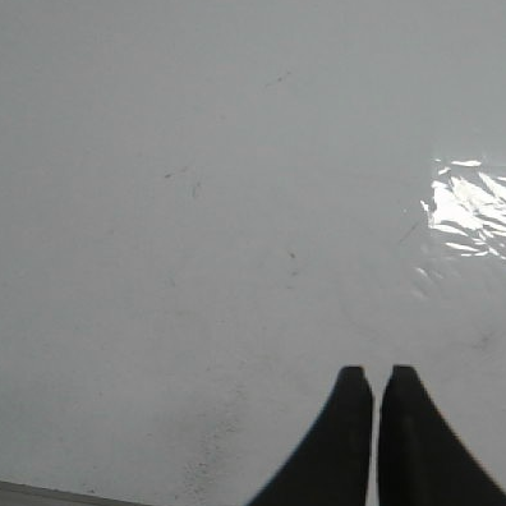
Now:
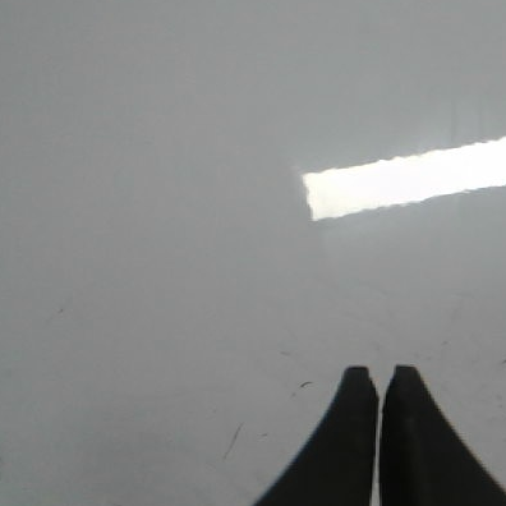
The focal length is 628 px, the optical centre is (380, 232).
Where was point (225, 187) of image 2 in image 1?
[450, 13]
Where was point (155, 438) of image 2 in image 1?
[337, 205]
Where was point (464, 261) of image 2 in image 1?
out of view
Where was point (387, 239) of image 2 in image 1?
out of view
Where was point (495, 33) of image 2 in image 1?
out of view
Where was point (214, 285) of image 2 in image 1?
[420, 93]
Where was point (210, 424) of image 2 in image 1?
[391, 209]
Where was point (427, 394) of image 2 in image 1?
on the gripper
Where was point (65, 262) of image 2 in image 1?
[290, 38]
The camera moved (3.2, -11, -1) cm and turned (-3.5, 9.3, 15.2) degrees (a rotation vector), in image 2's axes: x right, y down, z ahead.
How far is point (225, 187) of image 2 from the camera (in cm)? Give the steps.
In image 1: (450, 13)
Lens distortion: small
With the camera's turn undone = (450, 13) rotated by (3.5, -9.3, -15.2) degrees = (283, -29)
Disparity in y = -29 − 187 = -216 px
Pixels from centre = -29 − 232 = -261 px
Depth = (focal length × move down − pixels from centre × move ahead) ÷ disparity = (628 × (-11) − (-261) × (-1)) ÷ (-216) = (-6908 − 261) ÷ (-216) = -7169 ÷ (-216) = 33.2 cm
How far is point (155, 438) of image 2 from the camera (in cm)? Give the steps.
In image 1: (337, 205)
Lens distortion: small
With the camera's turn undone = (337, 205) rotated by (3.5, -9.3, -15.2) degrees = (222, 192)
Disparity in y = 192 − 438 = -246 px
Pixels from centre = 192 − 232 = -40 px
Depth = (focal length × move down − pixels from centre × move ahead) ÷ disparity = (628 × (-11) − (-40) × (-1)) ÷ (-246) = (-6908 − 40) ÷ (-246) = -6948 ÷ (-246) = 28.2 cm
